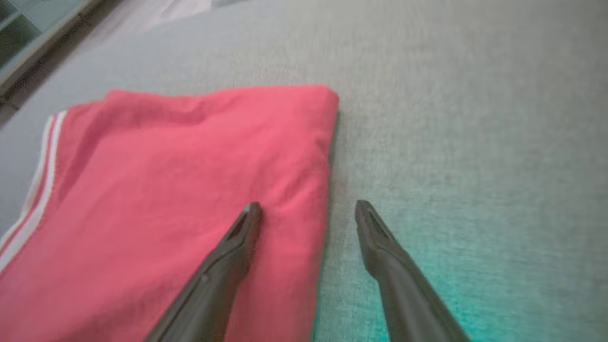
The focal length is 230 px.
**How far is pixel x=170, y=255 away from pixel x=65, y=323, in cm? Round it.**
About 5 centimeters.

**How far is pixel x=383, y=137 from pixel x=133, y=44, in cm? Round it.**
Roughly 39 centimeters in a straight line.

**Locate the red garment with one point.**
x=156, y=189

